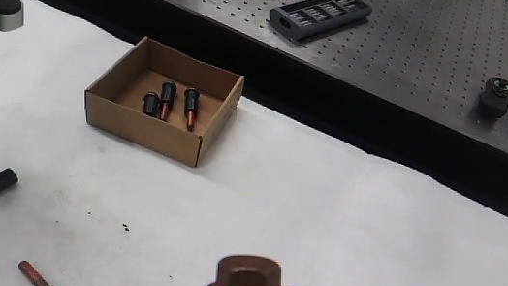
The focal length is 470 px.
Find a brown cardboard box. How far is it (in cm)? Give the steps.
Pixel: (113, 99)
Opposite edges: (104, 74), (223, 124)
Apparent size = √((223 − 104)² + (124 − 74)²) = 129 px
Actual size ≈ 15.5 cm
Distance from the camera = focal length × actual size / apparent size = 470 × 15.5 / 129 = 56.5 cm
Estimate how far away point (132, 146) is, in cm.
57.2
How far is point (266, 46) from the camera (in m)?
0.684
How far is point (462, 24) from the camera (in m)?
0.873
